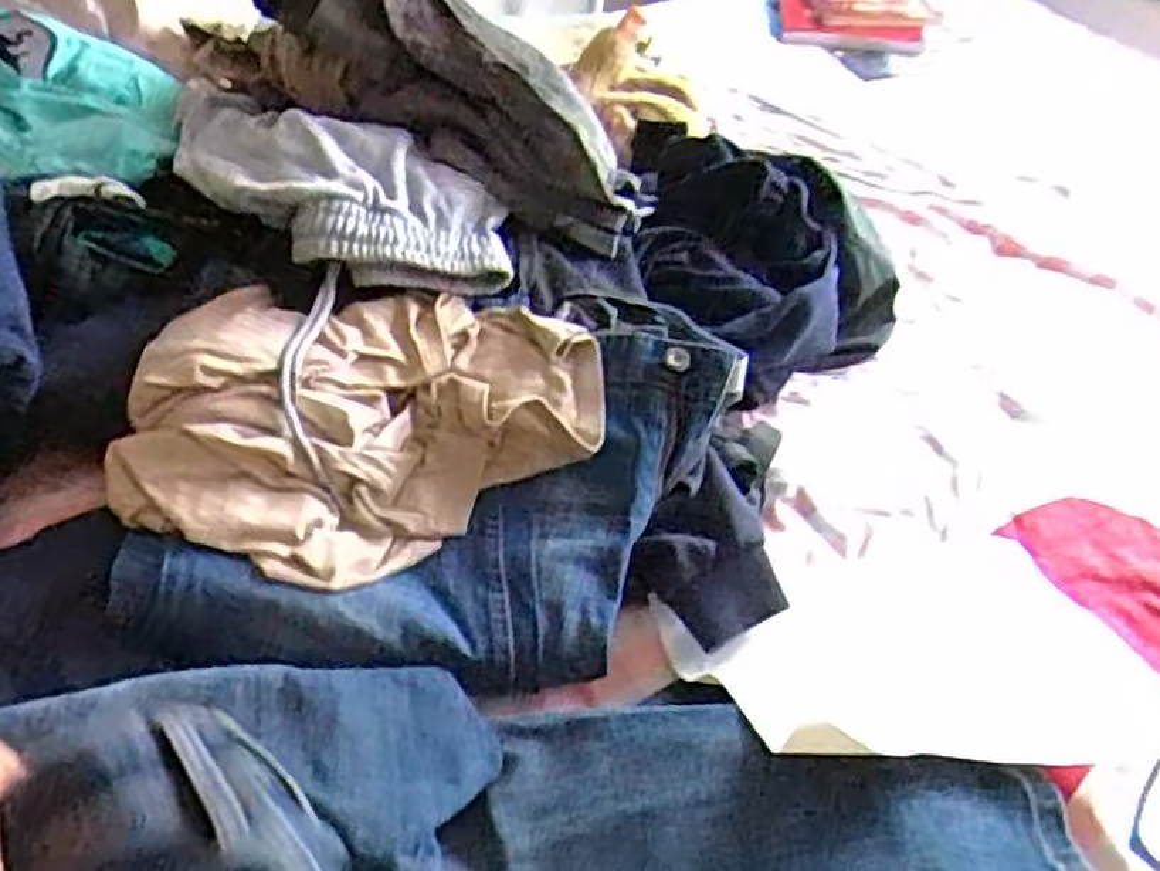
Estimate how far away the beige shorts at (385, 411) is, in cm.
69.0
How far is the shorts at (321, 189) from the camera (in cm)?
77.9
